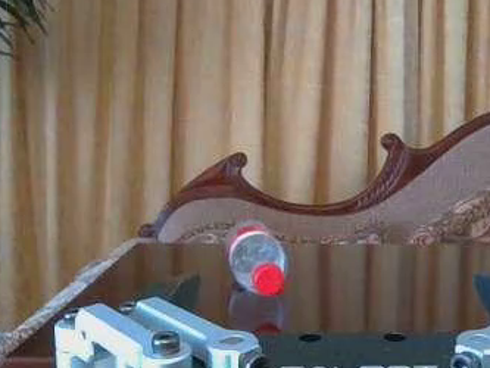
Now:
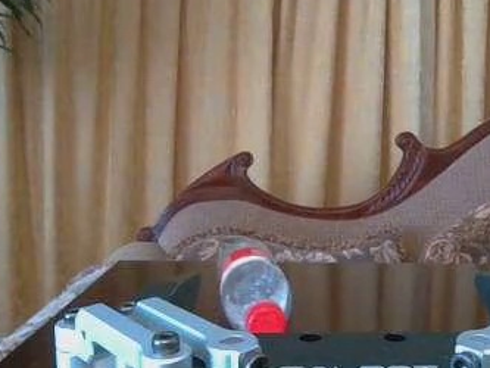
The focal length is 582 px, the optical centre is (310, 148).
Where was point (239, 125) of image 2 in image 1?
[233, 128]
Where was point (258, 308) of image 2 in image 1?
[261, 268]
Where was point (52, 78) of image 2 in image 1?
[54, 83]
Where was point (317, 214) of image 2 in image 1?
[307, 210]
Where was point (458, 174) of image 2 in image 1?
[439, 172]
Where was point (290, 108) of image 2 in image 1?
[281, 111]
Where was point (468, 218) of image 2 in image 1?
[448, 213]
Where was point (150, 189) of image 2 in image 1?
[148, 188]
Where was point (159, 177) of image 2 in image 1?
[157, 177]
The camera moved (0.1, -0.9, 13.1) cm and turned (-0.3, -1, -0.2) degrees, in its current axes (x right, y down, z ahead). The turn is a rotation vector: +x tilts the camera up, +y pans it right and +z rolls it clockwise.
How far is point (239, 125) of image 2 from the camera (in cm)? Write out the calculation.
In image 1: (233, 128)
Lens distortion: small
Corrected for the turn = (233, 128) rotated by (0.3, 1, 0.2) degrees = (243, 125)
Disparity in x = 243 − 239 = 4 px, too small to triangulate
Depth by eye ≈ 247.2 cm
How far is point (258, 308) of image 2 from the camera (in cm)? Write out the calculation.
In image 1: (261, 268)
Lens distortion: small
Corrected for the turn = (261, 268) rotated by (0.3, 1, 0.2) degrees = (271, 265)
Disparity in y = 265 − 308 = -43 px
Pixels from centre = 265 − 148 = 117 px
Depth = (focal length × move down − pixels from centre × move ahead) ÷ disparity = (582 × (-0.9) − 117 × 13.1) ÷ (-43) = (-523.8 − 1532.7) ÷ (-43) = -2056.5 ÷ (-43) = 47.8 cm
